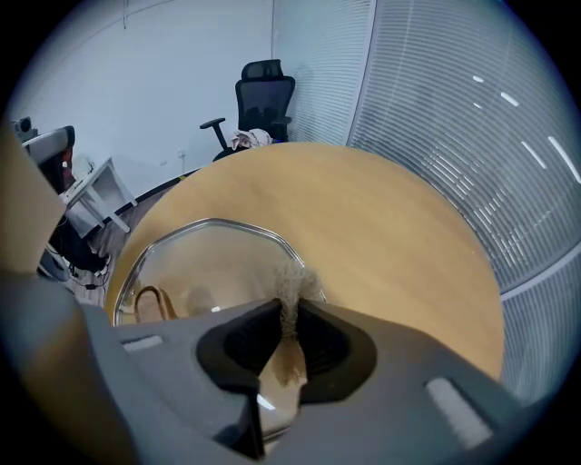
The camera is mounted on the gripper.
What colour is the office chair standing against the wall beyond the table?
Black
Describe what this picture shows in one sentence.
A gripper holds a pale, frayed, fibrous object above a shiny tray on a round wooden table, in an office with chairs and window blinds.
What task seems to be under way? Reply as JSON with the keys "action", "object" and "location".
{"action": "holding or moving with a gripper", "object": "pale frayed fibrous item", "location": "over a shiny tray on a table"}
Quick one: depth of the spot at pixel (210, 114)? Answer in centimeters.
The distance from the camera to the spot at pixel (210, 114) is 117 cm.
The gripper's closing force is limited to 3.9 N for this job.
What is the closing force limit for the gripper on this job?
The gripper's closing force is limited to 3.9 N.
